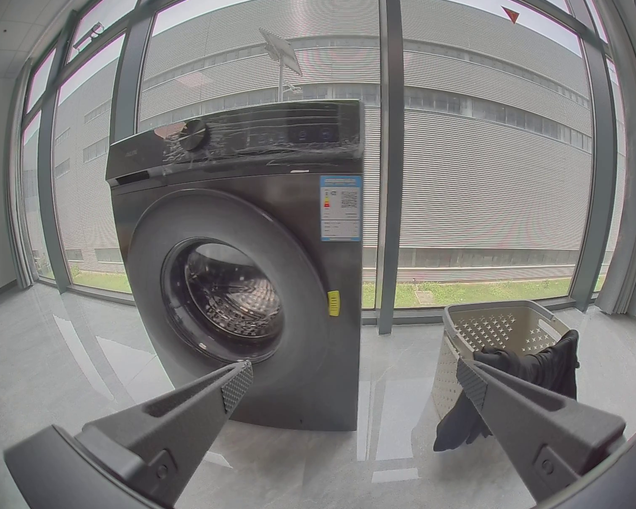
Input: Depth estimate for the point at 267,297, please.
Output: ~48 cm
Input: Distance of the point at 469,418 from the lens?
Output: ~35 cm
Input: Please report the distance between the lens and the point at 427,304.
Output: ~109 cm
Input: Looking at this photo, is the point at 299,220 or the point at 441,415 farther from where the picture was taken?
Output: the point at 441,415
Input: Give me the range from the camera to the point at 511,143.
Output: ~77 cm
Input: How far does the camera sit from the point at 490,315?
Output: ~57 cm
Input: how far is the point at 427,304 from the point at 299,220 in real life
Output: ~102 cm
